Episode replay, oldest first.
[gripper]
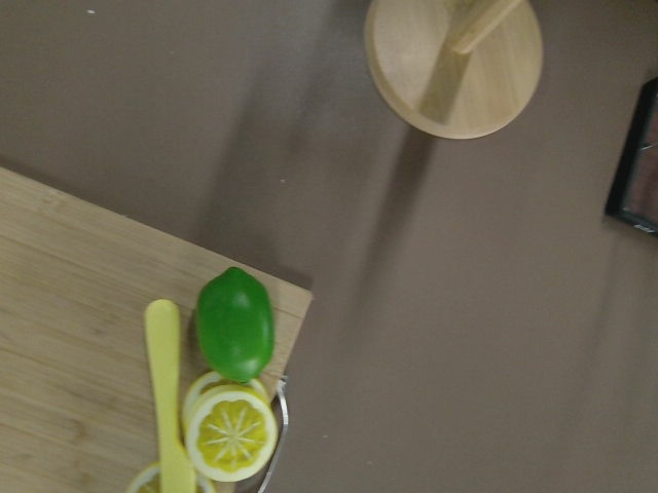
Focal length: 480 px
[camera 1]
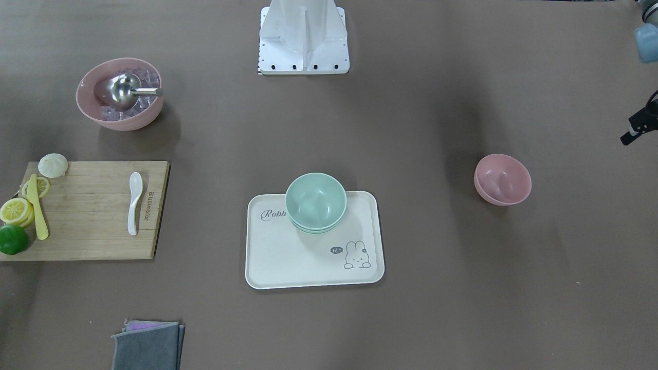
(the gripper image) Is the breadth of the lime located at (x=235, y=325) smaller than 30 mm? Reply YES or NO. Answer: NO.
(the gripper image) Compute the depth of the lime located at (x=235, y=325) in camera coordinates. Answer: 292 mm.
